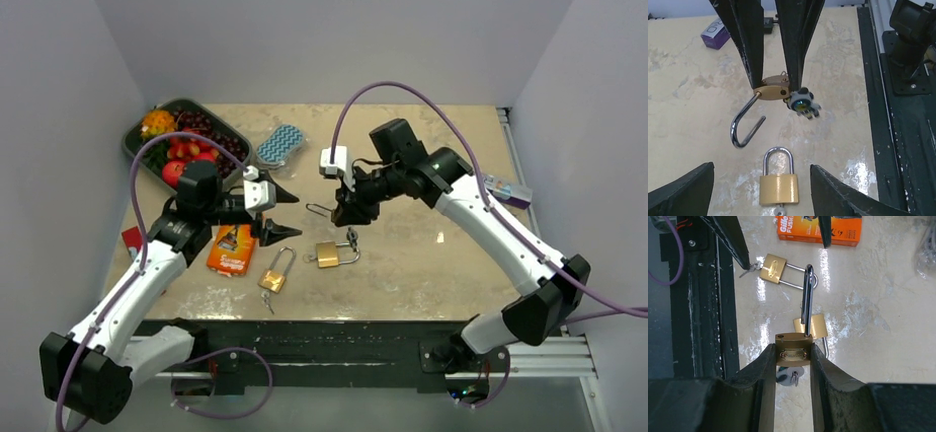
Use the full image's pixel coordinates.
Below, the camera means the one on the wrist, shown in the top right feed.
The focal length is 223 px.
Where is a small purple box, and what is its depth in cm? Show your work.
Pixel: (714, 33)
Edge pixels: (707, 27), (724, 43)
Apparent size = √((724 − 707)² + (43 − 27)²) = 23 px
True size ≈ 6.0 cm
Distance = focal length × true size ÷ apparent size = 223 × 6.0 ÷ 23 = 58.2 cm
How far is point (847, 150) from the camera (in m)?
0.414
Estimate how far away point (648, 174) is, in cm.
44.7
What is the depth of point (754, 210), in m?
0.381
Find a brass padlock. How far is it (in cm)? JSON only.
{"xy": [774, 89], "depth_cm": 17.9}
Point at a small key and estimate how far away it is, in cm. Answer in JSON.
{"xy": [781, 213], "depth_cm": 36.3}
